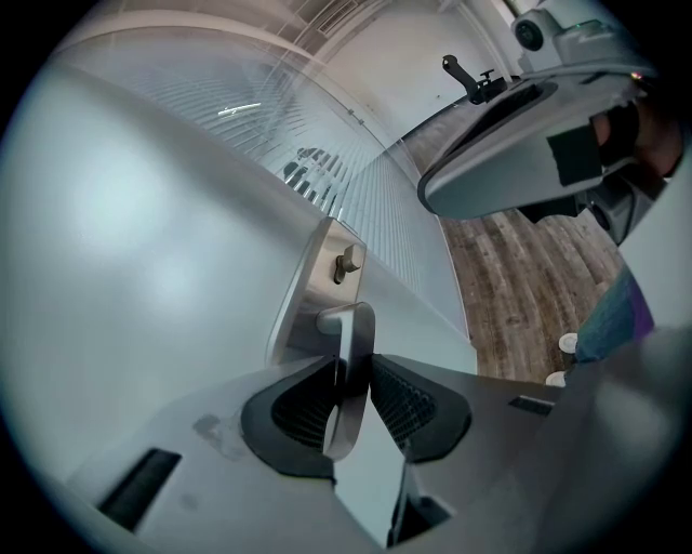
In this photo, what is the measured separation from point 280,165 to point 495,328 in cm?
107.7

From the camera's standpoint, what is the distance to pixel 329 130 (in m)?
0.495

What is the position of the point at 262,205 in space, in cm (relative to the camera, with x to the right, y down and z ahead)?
(-12.4, -10.1, 20.9)

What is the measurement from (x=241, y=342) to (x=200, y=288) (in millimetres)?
72

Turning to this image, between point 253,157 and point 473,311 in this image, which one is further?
point 473,311

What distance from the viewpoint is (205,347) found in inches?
4.78

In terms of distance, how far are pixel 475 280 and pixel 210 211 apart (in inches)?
46.38

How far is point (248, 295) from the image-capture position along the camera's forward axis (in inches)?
6.73

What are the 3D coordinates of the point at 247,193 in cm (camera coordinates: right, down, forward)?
(-13.9, -11.3, 19.0)

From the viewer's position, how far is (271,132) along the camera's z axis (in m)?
0.275

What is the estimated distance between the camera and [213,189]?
16.8 cm

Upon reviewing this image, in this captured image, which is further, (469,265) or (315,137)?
(469,265)

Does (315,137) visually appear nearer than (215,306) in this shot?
No

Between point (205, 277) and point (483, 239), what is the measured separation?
1.350 m

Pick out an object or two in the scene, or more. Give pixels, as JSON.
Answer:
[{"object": "metal lever handle", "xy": [348, 326]}]

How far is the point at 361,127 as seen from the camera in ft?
2.749

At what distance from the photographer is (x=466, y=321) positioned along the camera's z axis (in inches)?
30.55

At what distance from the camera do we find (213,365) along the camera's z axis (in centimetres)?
12.0
